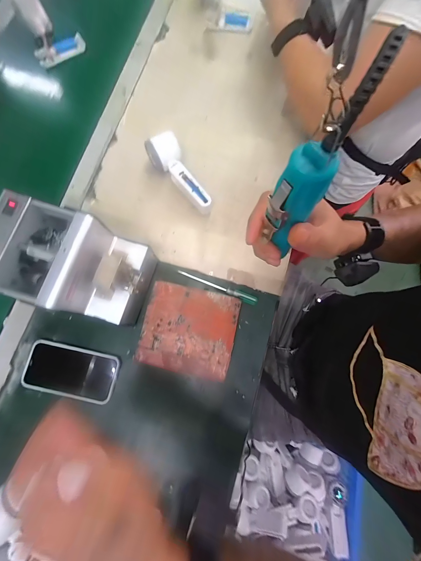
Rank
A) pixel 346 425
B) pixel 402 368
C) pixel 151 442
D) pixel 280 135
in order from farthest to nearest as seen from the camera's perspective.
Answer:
1. pixel 280 135
2. pixel 346 425
3. pixel 151 442
4. pixel 402 368

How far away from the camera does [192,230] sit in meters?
0.440

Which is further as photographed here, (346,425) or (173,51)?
(173,51)

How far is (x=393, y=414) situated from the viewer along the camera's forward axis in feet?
0.848

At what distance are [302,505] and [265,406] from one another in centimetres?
35.6

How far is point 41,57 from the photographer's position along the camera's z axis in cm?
50.7

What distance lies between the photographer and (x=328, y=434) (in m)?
0.437

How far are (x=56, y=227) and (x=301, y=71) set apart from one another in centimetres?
49.7

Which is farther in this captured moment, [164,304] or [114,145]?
[114,145]

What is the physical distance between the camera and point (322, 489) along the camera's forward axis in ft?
2.083

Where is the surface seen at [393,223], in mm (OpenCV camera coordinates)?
(262, -82, 335)

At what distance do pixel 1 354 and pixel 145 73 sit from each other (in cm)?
62.0

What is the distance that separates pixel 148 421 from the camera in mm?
401

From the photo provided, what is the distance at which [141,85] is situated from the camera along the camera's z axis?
1.652ft

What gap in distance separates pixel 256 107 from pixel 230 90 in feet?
0.222

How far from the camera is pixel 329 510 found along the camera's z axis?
641 millimetres

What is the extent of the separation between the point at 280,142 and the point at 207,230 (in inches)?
9.61

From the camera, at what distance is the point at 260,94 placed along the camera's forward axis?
50.0cm

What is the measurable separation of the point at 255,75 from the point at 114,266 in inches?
20.08

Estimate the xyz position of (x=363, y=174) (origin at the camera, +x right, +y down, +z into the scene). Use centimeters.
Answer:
(37.0, -25.7, 56.6)

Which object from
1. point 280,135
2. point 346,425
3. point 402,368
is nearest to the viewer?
point 402,368

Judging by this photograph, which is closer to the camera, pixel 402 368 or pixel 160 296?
pixel 402 368

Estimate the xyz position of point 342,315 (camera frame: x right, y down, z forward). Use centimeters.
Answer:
(27.4, 7.2, 48.5)
